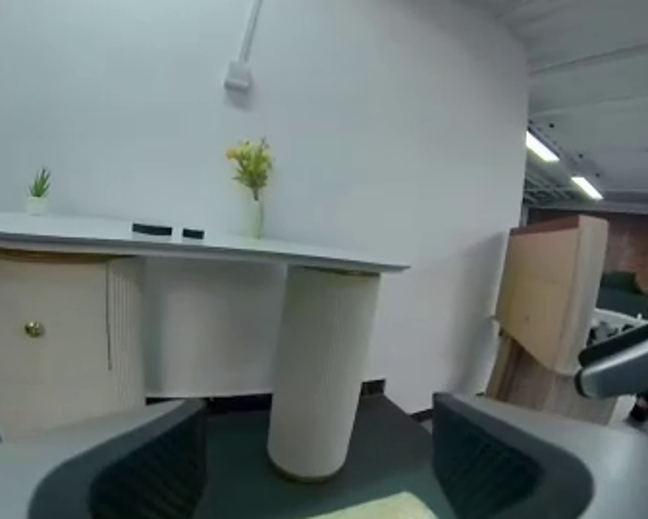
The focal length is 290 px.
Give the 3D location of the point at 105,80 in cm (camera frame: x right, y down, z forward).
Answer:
(-69.2, -57.7, 70.4)

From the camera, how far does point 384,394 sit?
55.35 inches

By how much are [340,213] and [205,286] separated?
58.5 cm

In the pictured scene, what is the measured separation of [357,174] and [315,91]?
0.366 metres

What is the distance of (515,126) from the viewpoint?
5.210ft

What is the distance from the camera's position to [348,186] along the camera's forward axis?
1143 mm

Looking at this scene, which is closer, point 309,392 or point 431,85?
point 309,392

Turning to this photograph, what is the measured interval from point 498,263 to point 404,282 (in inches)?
31.29

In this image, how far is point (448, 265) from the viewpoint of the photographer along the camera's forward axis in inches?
57.53

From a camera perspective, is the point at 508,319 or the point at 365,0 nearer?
the point at 365,0

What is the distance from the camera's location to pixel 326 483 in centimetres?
79.5

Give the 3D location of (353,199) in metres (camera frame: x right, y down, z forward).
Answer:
(0.122, -0.244, 1.164)

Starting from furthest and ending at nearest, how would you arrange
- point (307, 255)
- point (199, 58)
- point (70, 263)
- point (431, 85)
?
1. point (431, 85)
2. point (199, 58)
3. point (307, 255)
4. point (70, 263)

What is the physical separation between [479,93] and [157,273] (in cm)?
181.2

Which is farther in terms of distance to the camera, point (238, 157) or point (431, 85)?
point (431, 85)

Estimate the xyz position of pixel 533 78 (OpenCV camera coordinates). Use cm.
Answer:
(173.2, -150.5, 188.0)

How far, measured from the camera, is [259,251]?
0.565 metres

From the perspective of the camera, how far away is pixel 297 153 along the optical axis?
3.401 feet

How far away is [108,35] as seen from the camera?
670 millimetres

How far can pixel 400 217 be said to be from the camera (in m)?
1.276

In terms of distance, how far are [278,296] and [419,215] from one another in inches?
29.57

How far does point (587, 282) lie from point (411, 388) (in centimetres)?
102.2

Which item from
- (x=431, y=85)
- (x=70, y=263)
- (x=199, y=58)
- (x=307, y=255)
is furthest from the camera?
(x=431, y=85)
